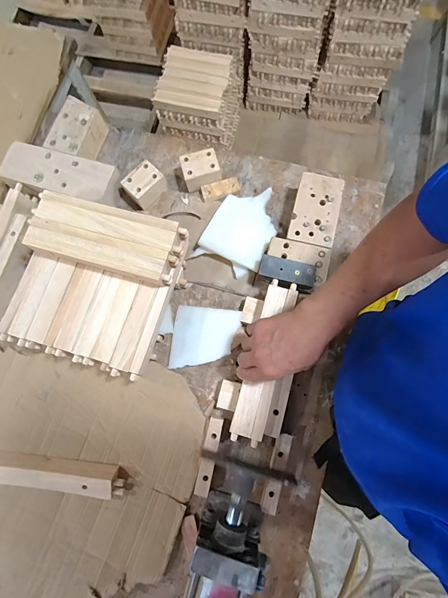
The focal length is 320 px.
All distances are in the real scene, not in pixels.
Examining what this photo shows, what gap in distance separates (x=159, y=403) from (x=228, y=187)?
1.444 ft

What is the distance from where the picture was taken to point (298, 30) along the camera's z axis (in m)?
1.17

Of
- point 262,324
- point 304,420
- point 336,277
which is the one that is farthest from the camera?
point 304,420

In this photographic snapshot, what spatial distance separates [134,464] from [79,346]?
23.0 centimetres

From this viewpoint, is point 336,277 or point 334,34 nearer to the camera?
point 336,277

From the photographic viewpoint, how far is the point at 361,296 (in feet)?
1.27

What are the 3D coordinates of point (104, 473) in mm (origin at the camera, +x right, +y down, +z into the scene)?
(-204, 298, 538)

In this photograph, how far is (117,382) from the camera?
586mm

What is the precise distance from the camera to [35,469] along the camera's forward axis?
0.54 metres

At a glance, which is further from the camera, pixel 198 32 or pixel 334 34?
pixel 198 32

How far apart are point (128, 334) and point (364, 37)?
134.7 centimetres

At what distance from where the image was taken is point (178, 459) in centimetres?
55.9

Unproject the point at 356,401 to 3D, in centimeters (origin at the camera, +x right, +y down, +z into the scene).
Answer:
(17.1, 13.2, 40.8)

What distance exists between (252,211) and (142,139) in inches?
12.21

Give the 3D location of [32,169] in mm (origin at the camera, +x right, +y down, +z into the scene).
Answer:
(-386, -262, 636)

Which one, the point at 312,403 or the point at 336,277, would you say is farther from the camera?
the point at 312,403

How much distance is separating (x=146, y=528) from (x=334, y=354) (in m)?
0.44

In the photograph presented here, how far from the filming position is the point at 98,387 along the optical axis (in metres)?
0.58

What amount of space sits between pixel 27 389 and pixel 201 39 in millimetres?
1452

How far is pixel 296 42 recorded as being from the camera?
1212 millimetres

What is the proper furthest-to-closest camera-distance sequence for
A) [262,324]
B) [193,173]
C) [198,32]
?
[198,32] > [193,173] > [262,324]

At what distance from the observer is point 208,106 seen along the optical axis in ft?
3.90

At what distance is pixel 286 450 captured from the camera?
526mm
